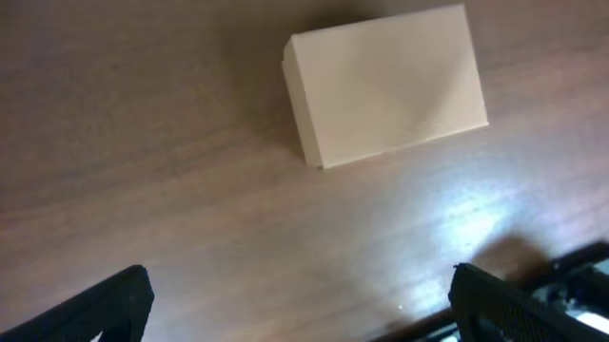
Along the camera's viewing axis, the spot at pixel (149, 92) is three hundred seventy-seven millimetres out.
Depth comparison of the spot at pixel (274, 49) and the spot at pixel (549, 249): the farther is the spot at pixel (549, 249).
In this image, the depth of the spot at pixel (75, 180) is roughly three hundred sixty-seven millimetres.
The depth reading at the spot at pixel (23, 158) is three hundred fifty-six millimetres.
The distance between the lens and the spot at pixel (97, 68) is three hundred sixty-six millimetres.
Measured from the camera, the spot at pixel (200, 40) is three hundred eighty-five millimetres away.
